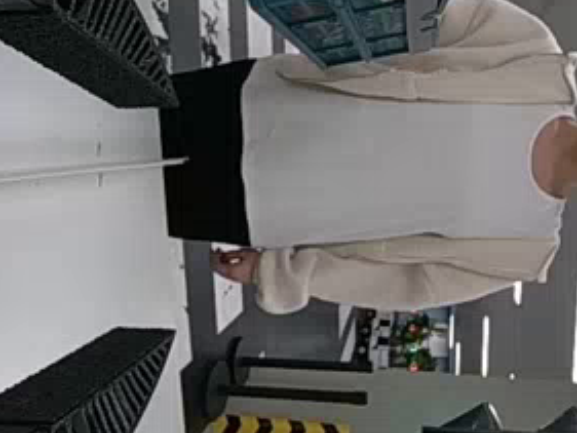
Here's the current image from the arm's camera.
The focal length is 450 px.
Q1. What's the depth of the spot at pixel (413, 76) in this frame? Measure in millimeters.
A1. 717

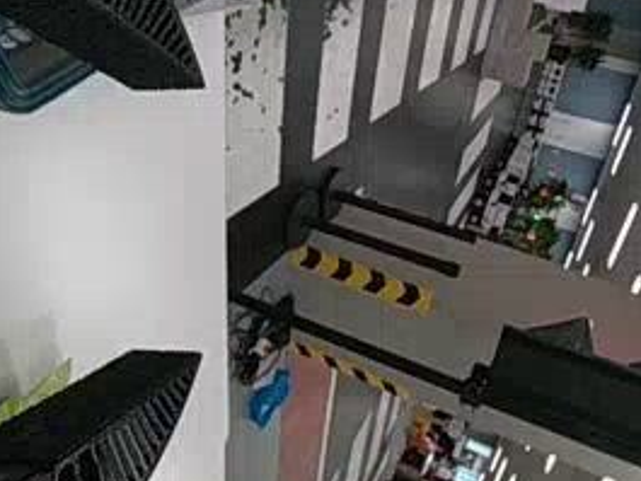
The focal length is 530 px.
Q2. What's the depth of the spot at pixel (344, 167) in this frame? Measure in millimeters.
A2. 3175

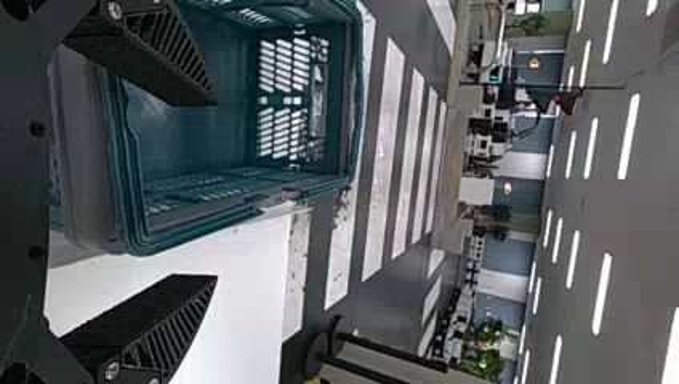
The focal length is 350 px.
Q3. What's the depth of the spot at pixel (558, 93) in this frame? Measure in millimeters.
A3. 5419

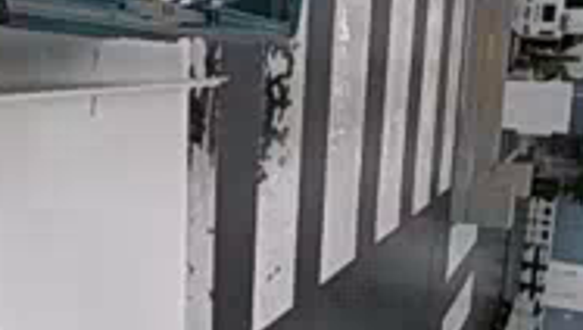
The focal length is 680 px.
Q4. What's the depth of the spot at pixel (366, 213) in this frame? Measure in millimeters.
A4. 3923

